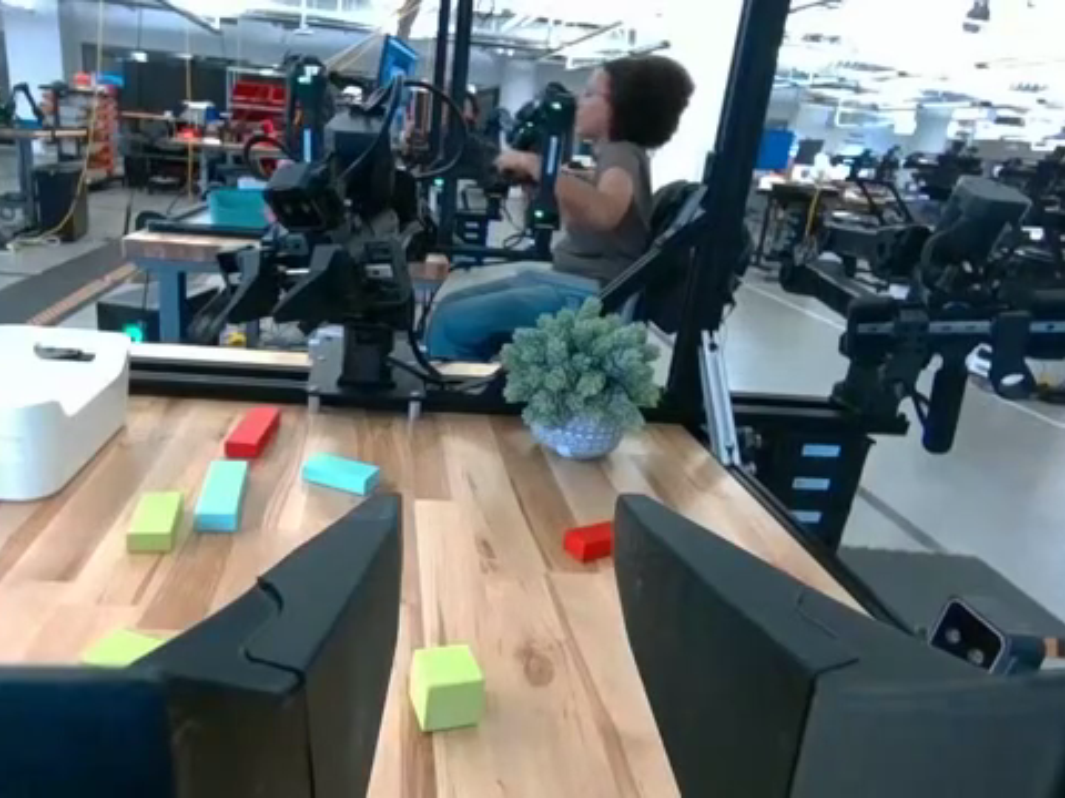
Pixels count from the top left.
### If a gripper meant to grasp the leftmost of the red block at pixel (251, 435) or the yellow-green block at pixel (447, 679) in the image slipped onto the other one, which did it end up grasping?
The yellow-green block

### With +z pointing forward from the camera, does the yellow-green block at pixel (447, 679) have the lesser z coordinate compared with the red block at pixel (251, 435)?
Yes

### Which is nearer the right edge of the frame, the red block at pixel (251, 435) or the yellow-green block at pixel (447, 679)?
The yellow-green block

